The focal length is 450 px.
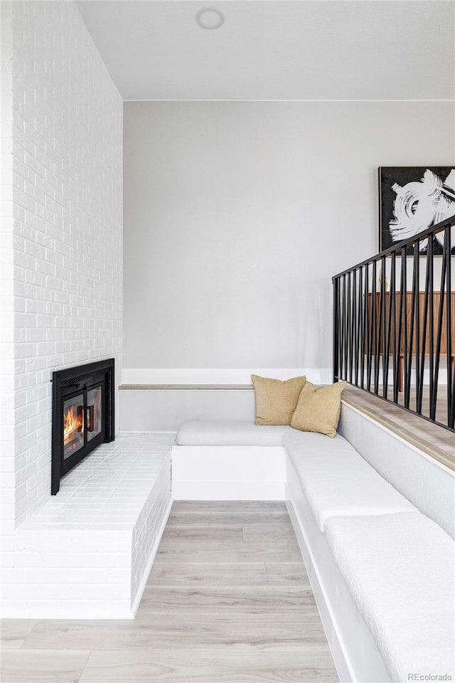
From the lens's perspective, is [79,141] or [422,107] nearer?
[79,141]

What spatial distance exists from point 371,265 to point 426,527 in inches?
112

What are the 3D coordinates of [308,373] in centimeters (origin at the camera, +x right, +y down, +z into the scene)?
(71, 28, 392)

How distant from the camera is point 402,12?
2.75 metres

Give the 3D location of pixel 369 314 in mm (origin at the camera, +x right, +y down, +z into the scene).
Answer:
(1062, -200, 3332)

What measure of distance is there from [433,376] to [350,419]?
1.11 m

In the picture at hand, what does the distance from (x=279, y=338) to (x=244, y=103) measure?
6.78 ft

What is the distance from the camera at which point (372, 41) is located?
3010mm

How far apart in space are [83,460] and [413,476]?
1997mm

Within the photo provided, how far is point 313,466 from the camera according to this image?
2.46 m

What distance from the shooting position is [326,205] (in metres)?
3.91

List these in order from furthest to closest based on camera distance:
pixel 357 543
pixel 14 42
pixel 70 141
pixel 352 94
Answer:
pixel 352 94, pixel 70 141, pixel 14 42, pixel 357 543

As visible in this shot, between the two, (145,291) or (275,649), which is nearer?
(275,649)

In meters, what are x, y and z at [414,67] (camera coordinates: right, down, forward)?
(1.41, -2.05, 3.35)

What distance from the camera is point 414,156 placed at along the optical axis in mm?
3893

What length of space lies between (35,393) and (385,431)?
1.74 metres

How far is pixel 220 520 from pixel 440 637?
1.92 meters

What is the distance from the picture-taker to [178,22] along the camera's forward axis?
283cm

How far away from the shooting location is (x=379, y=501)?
6.21 feet

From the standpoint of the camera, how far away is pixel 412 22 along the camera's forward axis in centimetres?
284

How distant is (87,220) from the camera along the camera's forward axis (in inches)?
114

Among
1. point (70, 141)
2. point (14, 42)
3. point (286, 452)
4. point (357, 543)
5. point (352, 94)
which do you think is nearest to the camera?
point (357, 543)

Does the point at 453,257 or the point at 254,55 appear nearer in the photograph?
the point at 254,55
